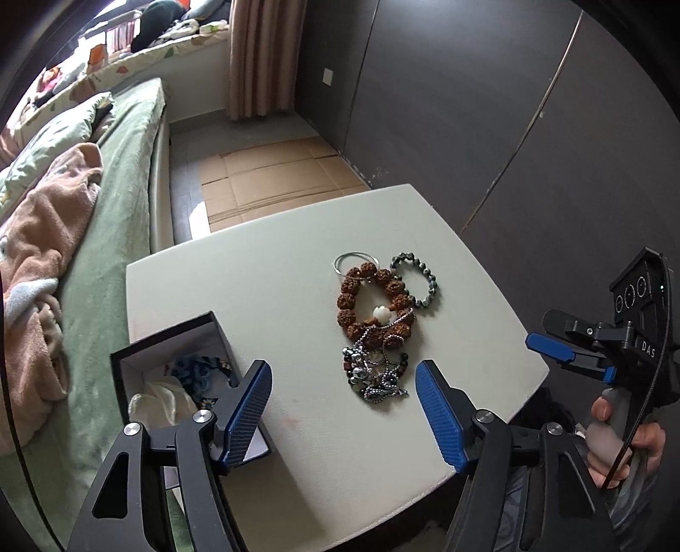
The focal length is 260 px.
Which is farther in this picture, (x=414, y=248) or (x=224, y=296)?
(x=414, y=248)

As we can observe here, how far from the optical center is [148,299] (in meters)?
0.229

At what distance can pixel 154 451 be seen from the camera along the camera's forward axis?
2.18 inches

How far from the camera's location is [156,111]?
0.601 m

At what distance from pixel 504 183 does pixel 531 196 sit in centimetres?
8.3

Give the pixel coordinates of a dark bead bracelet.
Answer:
[419, 280]

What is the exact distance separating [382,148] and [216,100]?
112.0cm

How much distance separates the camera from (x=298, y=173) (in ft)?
3.439

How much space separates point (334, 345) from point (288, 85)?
1.624 meters

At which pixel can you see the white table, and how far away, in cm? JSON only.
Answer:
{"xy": [272, 297], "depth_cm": 25.9}

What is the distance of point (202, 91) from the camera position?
1000 mm

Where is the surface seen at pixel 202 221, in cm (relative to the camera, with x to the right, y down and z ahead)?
(-51.6, -27.6, 84.6)

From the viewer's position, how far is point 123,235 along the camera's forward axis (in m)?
0.274

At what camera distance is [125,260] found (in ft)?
0.851

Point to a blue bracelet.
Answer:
(200,370)

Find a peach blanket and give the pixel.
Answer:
(38, 238)

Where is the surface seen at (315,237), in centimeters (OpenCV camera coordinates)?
(-3.2, -7.0, 30.7)

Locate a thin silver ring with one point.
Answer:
(353,261)

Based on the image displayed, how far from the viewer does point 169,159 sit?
3.308 feet

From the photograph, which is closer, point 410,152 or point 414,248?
point 414,248

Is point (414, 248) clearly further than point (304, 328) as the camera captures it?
Yes

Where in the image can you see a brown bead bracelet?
[374, 306]

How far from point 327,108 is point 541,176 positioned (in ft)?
3.592
